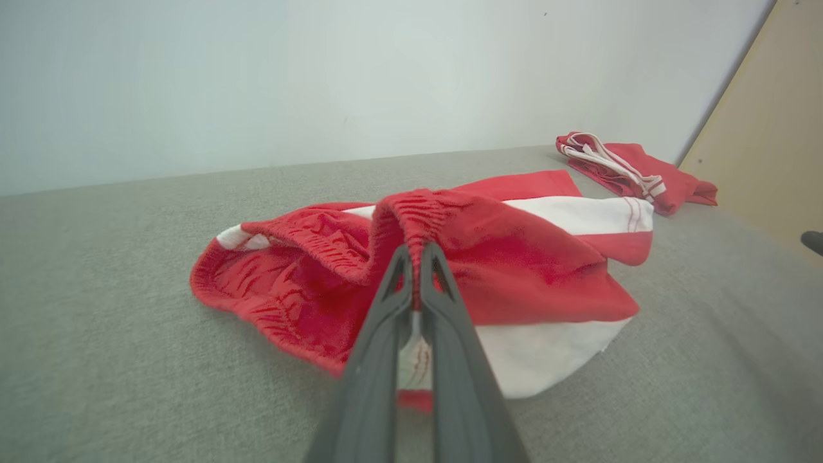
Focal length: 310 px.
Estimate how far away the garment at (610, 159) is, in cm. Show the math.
Real size ≈ 18.1 cm
Edges: (565, 135), (686, 201)
Size in pixels = √((686 − 565)² + (201 − 135)²) = 138 px
Distance = focal length × real size ÷ size in pixels = 310 × 18.1 ÷ 138 = 40.7 cm
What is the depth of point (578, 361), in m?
0.164
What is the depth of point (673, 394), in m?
0.192
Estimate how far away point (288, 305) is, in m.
0.179
